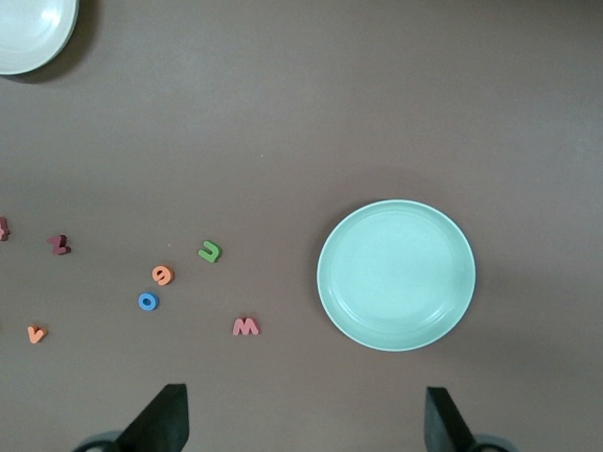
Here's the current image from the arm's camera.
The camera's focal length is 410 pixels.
Depth reading at the green plate near column 396, row 275?
52.7 centimetres

How far left or right of the fingertips is the green plate near column 396, row 275?
right: 9.2 centimetres

